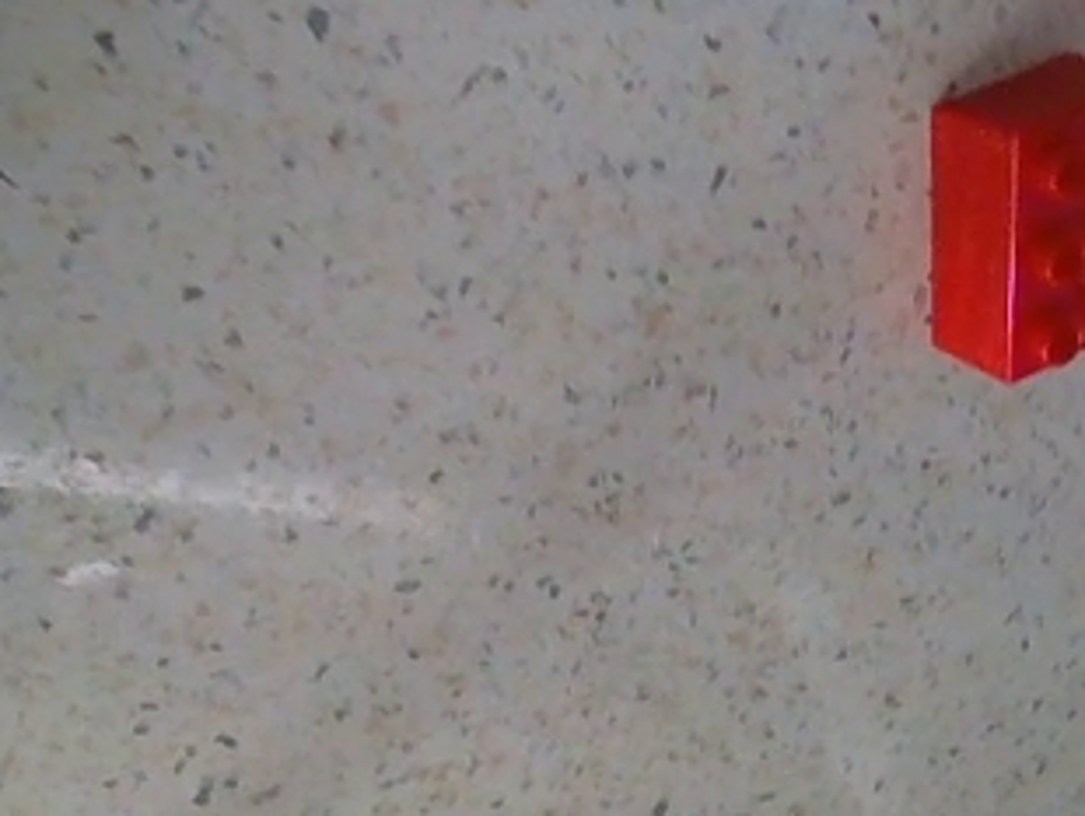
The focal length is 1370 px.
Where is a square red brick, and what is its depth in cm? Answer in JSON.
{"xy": [1044, 218], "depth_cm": 22.3}
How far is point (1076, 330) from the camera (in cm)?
23.2
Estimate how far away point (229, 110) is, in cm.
17.8
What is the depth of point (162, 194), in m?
0.179
